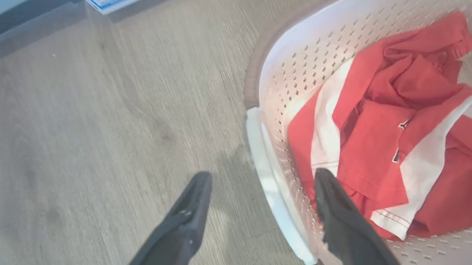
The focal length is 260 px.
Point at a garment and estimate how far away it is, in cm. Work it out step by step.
Pixel: (405, 132)
Endpoints: (361, 50), (442, 233)
Size in the image = sqrt((442 - 361)^2 + (233 - 50)^2) = 200 px
Real size ≈ 20.0 cm
Depth = focal length * real size / size in the image = 260 * 20.0 / 200 = 26.0 cm
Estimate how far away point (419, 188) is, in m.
0.256
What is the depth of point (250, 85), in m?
0.191
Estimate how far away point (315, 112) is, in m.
0.290
